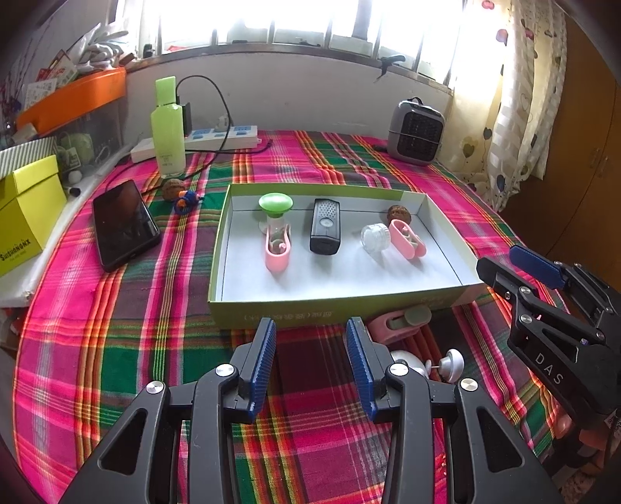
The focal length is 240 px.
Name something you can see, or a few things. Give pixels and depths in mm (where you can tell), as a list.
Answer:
- black phone (124, 225): 207 mm
- grey heater (415, 132): 397 mm
- green-capped timer (274, 209): 214 mm
- blue-orange toy (187, 200): 239 mm
- walnut (399, 212): 255 mm
- clear jar (375, 237)

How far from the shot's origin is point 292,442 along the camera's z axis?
0.383 ft

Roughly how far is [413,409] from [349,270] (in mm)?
164

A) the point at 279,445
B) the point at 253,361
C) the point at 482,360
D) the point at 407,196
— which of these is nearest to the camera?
the point at 253,361

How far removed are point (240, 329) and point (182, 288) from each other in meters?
0.064

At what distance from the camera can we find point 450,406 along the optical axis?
0.199 ft

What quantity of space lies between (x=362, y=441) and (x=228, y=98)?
2.182 ft

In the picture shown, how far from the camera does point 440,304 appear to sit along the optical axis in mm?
186

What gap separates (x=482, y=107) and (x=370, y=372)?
0.820m

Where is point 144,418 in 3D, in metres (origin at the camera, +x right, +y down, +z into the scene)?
(-0.052, 0.049, 0.050)

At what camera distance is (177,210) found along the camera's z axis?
241 mm

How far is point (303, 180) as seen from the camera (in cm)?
32.0

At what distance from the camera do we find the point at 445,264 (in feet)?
0.784

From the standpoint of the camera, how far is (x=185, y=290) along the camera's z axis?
0.179 meters

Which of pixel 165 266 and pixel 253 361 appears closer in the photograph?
pixel 253 361

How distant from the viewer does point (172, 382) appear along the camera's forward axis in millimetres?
129

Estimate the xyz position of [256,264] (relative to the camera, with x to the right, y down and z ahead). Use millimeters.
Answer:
(-48, 1, 207)

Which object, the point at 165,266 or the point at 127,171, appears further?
the point at 127,171
